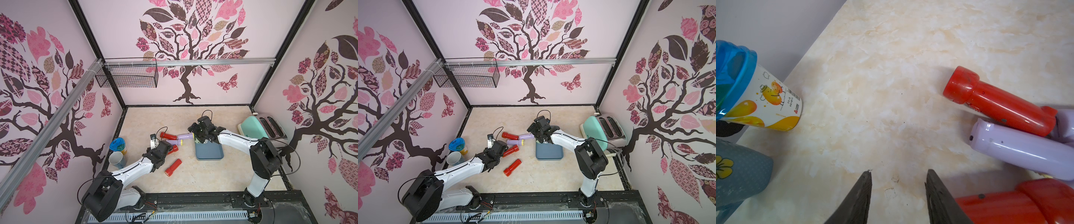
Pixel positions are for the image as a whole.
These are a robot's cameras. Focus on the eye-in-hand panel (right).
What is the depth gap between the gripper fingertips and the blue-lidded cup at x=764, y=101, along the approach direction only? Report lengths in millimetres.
89 mm
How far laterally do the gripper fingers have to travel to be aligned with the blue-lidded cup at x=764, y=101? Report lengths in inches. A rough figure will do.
7 in left
